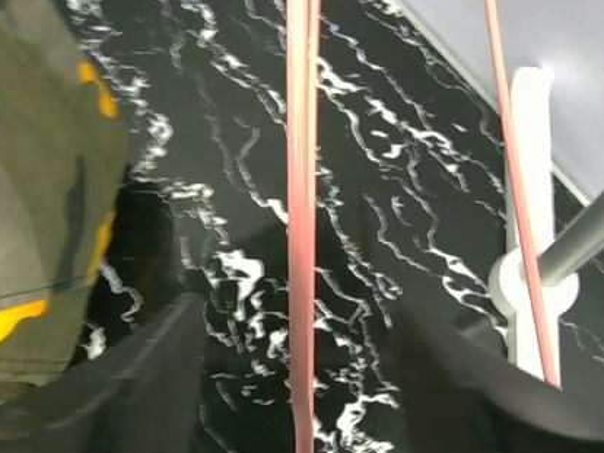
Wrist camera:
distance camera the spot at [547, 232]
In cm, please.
43.2 cm from the camera.
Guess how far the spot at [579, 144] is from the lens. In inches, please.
Depth: 18.6 in.
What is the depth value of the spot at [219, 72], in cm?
That's 51.9 cm.
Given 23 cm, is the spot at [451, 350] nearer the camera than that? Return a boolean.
true
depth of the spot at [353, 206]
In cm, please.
Its depth is about 46.8 cm.
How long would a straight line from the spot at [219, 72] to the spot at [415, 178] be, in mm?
200 mm or so.
